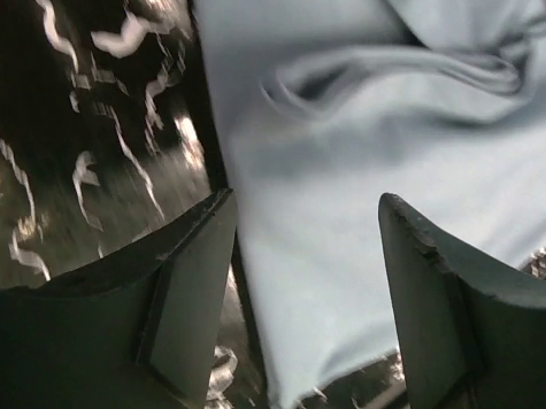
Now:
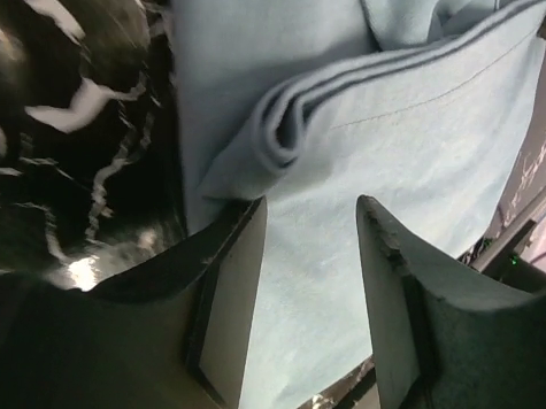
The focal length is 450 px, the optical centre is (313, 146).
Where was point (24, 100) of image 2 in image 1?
[87, 29]
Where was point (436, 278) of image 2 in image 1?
on the gripper
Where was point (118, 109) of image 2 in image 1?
[156, 38]
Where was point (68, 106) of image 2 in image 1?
[119, 33]
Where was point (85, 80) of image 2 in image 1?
[128, 16]
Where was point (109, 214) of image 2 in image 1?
[161, 126]
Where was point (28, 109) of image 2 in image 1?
[91, 35]
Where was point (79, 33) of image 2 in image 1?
out of view
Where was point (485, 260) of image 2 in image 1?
out of view
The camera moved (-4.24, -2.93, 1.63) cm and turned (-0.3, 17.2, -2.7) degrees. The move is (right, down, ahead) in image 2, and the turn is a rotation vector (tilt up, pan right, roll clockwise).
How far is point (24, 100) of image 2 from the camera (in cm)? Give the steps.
Match in image 1: (87, 29)
Lens distortion: small
Corrected for the turn = (87, 29) rotated by (0.3, -17.2, 2.7) degrees = (-112, -18)
Disparity in x = -112 - 24 = -136 px
Pixels from centre = -112 - 313 = -425 px
Depth = (focal length · move right - pixels from centre · move ahead) / disparity = (450 · (-4.24) - (-425) · 1.63) / (-136) = (-1908 - (-692.75)) / (-136) = -1215.25 / (-136) = 8.9 cm
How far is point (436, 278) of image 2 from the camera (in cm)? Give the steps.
Match in image 1: it moves with the camera, so can't triangulate
Depth ≈ 8.0 cm
